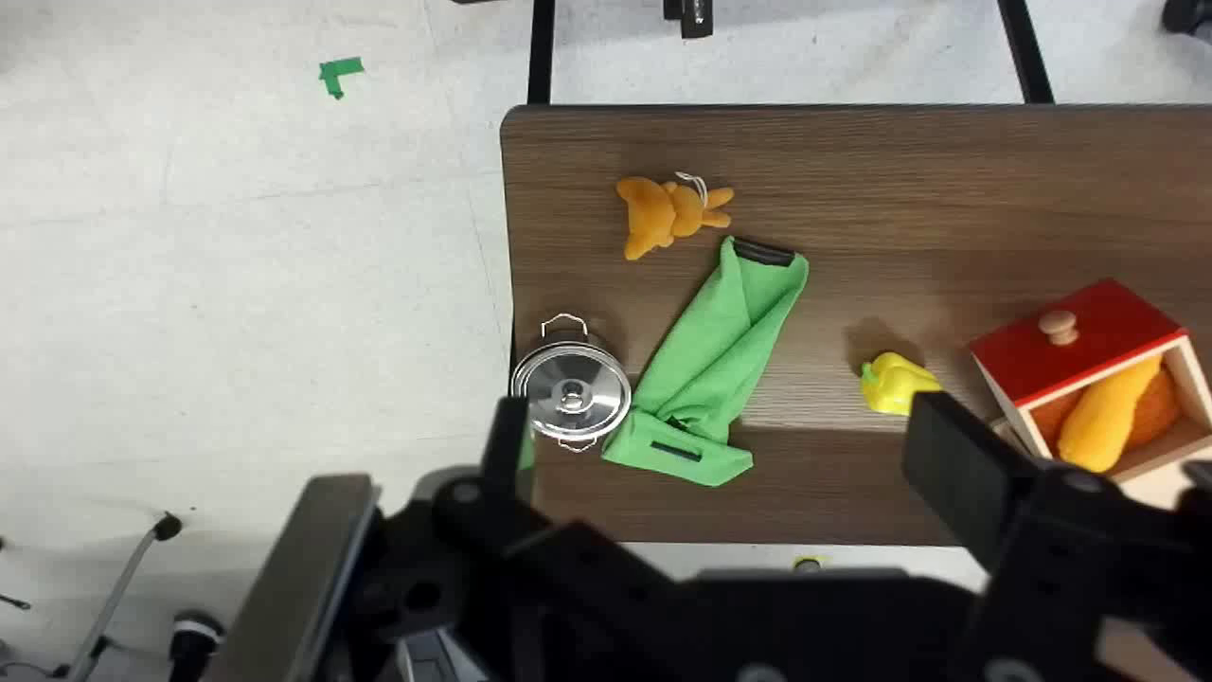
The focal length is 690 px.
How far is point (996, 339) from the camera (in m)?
0.583
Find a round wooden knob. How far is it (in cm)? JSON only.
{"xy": [1058, 323], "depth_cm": 55.0}
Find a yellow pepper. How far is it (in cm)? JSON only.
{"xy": [894, 380], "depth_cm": 58.5}
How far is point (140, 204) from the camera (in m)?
1.297
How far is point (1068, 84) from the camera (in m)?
1.168
